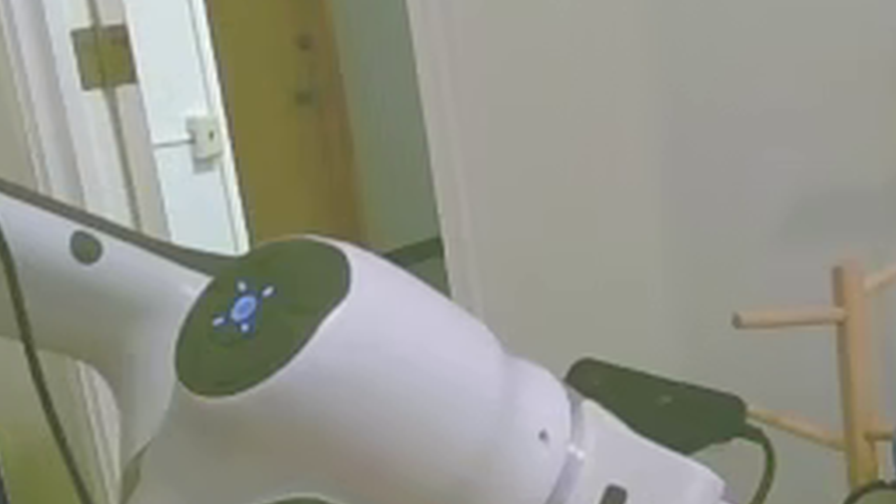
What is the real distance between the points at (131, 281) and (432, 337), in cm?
15.1
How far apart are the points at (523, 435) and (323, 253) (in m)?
0.10
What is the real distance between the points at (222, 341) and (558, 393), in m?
0.14
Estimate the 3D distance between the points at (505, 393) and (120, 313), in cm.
17.3
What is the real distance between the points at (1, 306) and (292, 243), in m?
0.14
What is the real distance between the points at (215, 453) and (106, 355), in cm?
12.9
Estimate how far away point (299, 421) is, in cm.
45.9
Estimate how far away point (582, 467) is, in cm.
52.7
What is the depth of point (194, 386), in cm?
46.3
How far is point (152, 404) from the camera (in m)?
0.54
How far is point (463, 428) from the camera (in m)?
0.48
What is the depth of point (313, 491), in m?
0.48
